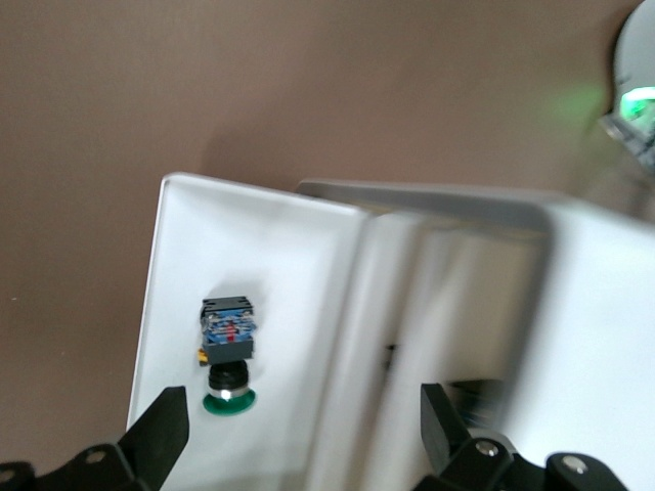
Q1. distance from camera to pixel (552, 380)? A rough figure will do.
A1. Its depth is about 14 cm.

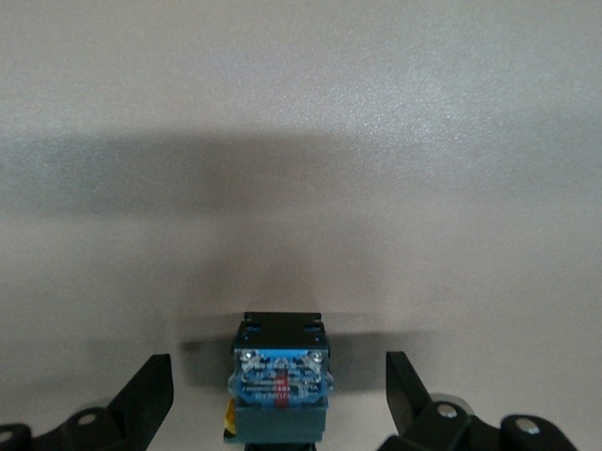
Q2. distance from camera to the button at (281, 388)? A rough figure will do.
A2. Its depth is about 12 cm.

